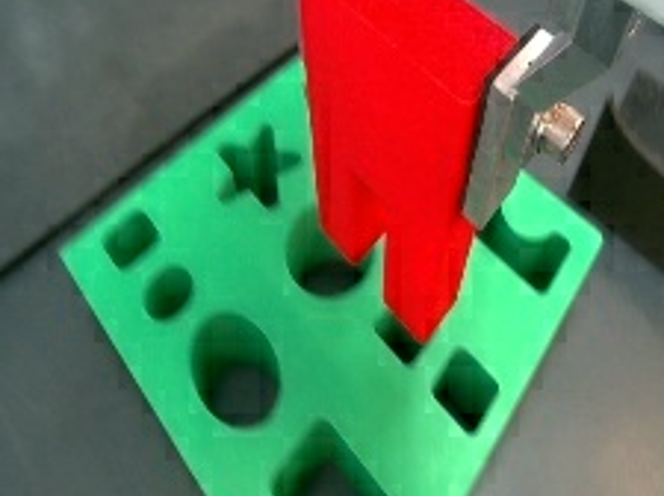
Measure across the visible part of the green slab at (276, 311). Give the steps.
Physical span: about 23.9 cm
Edges: (103, 216), (499, 433)
Span in the image = sqrt((499 - 103)^2 + (433 - 216)^2) = 452 px
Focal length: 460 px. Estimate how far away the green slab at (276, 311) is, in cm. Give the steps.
Distance from the camera = focal length * physical span / span in the image = 460 * 23.9 / 452 = 24.3 cm
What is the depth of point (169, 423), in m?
0.22
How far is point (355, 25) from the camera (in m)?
0.12
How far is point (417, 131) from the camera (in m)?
0.12
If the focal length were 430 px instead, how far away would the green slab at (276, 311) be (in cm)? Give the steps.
Distance from the camera = focal length * physical span / span in the image = 430 * 23.9 / 452 = 22.7 cm
